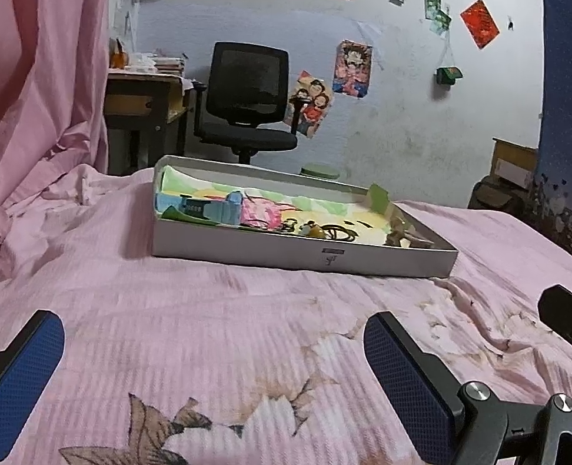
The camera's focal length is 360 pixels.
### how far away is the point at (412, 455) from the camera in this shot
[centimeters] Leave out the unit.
13.7

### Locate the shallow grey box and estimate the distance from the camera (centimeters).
(296, 257), 32.9 cm

